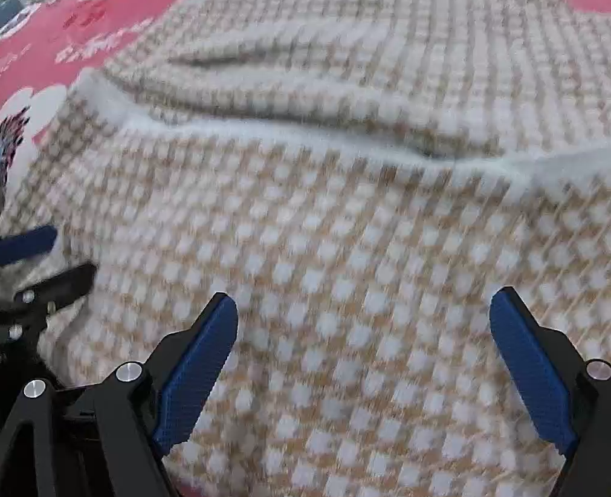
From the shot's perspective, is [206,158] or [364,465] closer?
[364,465]

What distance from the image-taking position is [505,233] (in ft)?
0.416

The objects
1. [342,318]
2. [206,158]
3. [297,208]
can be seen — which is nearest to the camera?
[342,318]

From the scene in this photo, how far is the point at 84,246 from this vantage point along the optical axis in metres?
0.194

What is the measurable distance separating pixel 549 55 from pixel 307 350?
0.684 ft

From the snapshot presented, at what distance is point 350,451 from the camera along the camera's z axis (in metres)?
0.115

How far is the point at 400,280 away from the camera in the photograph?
136 millimetres

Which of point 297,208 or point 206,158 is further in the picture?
point 206,158

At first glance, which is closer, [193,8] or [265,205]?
[265,205]

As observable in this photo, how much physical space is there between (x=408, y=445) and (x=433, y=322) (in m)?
0.046

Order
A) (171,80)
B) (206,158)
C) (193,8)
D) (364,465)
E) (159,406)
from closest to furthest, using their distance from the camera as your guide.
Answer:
(159,406)
(364,465)
(206,158)
(171,80)
(193,8)

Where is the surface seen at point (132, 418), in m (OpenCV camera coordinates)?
(-0.036, 0.036, 0.066)

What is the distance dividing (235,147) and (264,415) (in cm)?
12.5

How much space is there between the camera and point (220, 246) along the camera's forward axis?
159mm

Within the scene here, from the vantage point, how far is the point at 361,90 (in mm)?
167

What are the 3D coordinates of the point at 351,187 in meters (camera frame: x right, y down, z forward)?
(0.020, -0.026, 0.157)

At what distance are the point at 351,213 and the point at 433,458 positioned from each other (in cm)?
9.9

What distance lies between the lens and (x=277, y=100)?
17.5cm

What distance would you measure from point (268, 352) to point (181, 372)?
55 millimetres

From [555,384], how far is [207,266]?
0.136 meters

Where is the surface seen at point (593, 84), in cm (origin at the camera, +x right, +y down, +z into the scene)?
(15.9, -8.8, 14.7)

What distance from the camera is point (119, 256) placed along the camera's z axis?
178 millimetres

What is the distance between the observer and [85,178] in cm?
21.6
